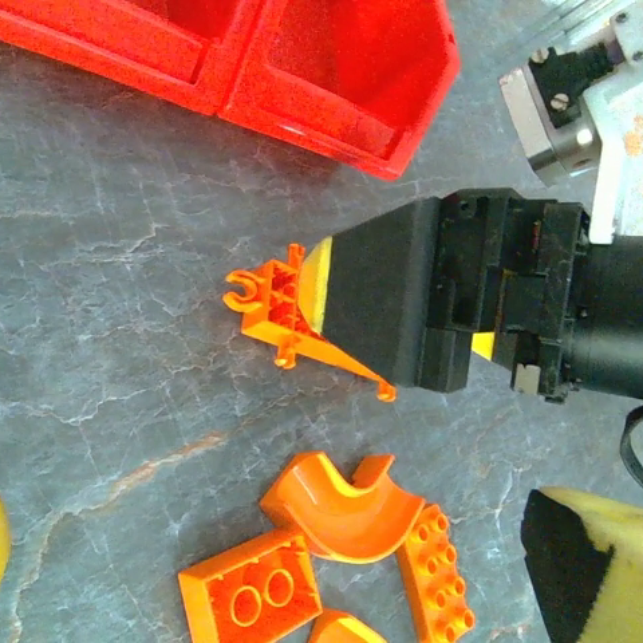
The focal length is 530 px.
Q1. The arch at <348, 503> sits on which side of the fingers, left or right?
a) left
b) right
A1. b

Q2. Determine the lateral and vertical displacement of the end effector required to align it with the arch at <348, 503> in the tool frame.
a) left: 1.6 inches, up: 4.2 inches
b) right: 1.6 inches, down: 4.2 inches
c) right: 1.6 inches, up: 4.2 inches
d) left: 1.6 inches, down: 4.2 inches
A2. b

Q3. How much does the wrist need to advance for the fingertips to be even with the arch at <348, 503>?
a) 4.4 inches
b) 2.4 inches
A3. a

